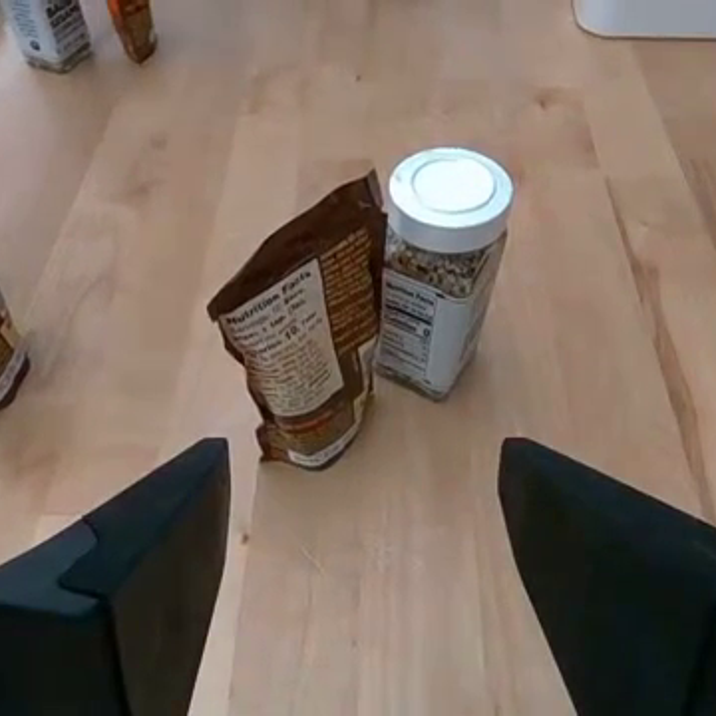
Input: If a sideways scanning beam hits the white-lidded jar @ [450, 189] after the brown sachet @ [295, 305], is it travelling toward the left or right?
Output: right
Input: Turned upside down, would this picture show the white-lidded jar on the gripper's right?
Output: no
